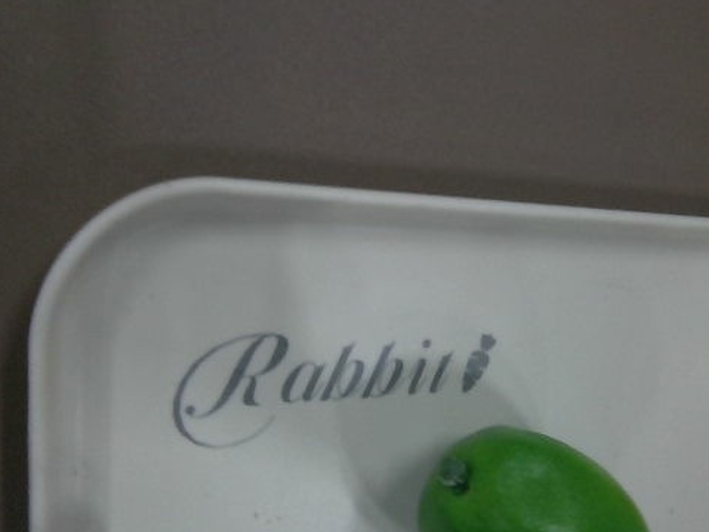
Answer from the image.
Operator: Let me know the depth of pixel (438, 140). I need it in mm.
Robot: Around 212 mm.
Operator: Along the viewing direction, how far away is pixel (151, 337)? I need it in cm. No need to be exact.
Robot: Around 18 cm.
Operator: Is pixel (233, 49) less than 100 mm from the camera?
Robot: Nope.
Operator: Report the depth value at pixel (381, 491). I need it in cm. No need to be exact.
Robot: Around 22 cm.
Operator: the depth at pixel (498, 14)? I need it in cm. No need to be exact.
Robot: Around 22 cm.
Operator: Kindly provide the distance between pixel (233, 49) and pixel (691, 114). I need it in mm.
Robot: Around 173 mm.
